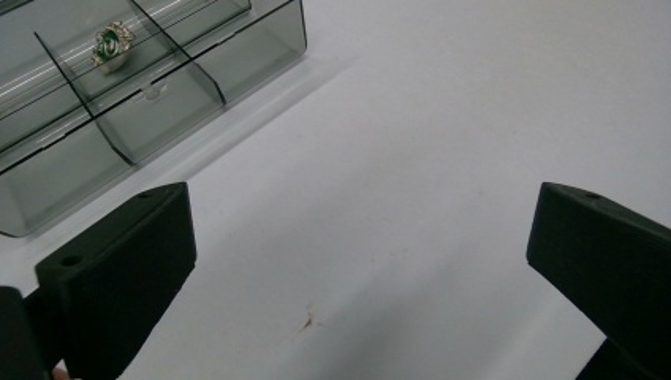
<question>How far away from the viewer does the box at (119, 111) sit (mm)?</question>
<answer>155</answer>
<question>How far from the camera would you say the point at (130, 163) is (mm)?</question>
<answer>181</answer>
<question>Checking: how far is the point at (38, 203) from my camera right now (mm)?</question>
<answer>172</answer>
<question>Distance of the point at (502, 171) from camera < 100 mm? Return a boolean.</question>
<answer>False</answer>
